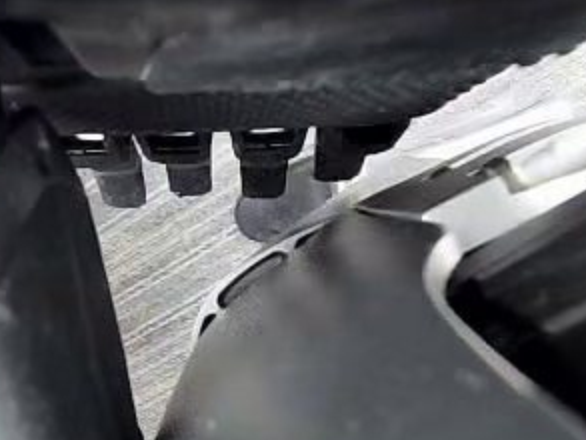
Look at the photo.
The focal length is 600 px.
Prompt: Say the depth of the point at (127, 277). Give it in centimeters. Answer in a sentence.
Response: The point at (127, 277) lies at roughly 70.7 centimetres from the camera.

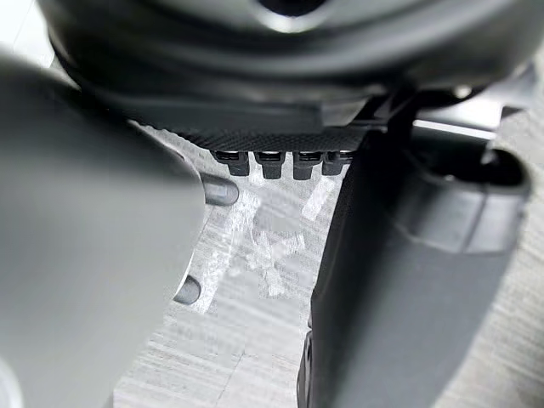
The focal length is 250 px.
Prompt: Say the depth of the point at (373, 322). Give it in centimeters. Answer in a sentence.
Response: The point at (373, 322) lies at roughly 5.6 centimetres from the camera.

